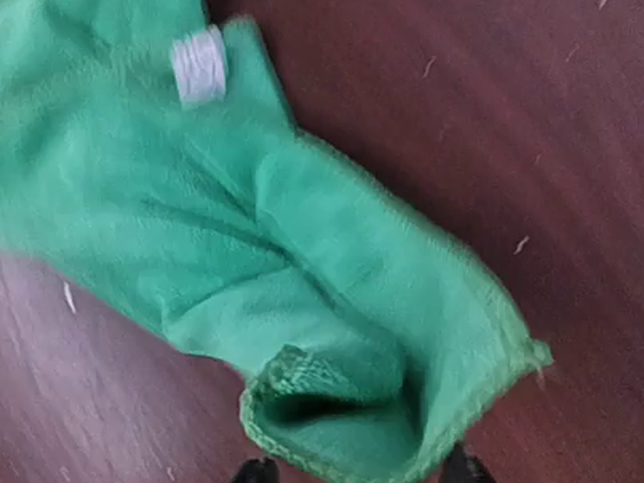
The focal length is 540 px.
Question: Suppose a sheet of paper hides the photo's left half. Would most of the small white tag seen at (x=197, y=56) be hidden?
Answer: Yes.

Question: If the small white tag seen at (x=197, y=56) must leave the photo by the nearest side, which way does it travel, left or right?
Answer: Left.

